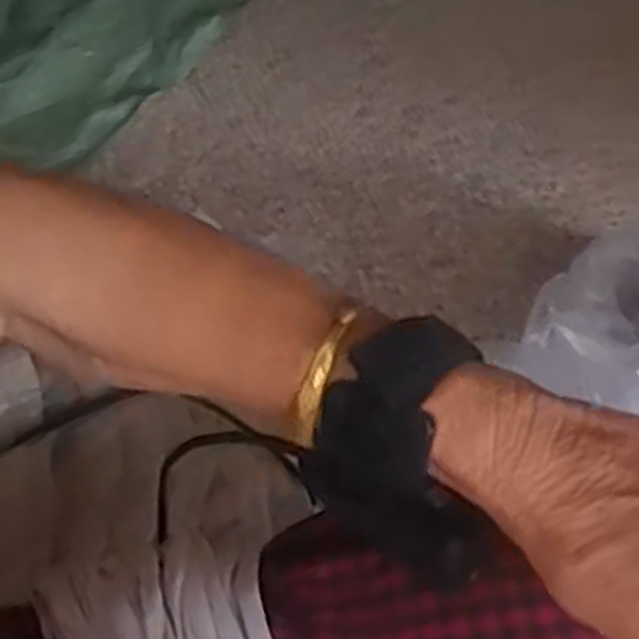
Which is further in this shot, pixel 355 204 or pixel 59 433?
pixel 355 204

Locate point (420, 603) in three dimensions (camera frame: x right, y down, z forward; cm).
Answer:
(3.8, 10.2, 35.5)

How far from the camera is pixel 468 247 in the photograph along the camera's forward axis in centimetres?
100.2

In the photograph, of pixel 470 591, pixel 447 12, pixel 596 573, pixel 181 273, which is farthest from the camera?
pixel 447 12

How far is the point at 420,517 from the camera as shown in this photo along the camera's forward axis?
12.67 inches

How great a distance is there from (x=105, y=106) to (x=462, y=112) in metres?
0.42

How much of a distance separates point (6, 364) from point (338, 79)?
2.022 feet

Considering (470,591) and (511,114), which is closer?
(470,591)

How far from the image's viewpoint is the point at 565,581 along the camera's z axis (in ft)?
0.86

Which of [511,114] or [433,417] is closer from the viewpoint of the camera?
[433,417]

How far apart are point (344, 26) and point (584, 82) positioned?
321mm

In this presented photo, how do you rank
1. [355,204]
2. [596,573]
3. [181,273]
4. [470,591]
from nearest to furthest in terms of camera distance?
[596,573], [181,273], [470,591], [355,204]

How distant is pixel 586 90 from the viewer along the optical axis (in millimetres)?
1139

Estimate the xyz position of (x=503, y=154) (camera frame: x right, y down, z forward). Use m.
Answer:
(0.219, -0.196, 1.075)

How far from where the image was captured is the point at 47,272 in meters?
0.31

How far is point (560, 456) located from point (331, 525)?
0.488ft

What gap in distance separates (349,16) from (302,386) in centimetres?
98.9

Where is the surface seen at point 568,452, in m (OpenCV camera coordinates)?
(0.071, 0.037, 0.270)

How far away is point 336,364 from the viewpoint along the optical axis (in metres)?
0.29

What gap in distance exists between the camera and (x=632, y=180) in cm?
107.0

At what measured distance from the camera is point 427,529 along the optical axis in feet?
1.06

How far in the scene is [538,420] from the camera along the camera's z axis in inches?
10.91

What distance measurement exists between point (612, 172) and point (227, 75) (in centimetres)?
48.0
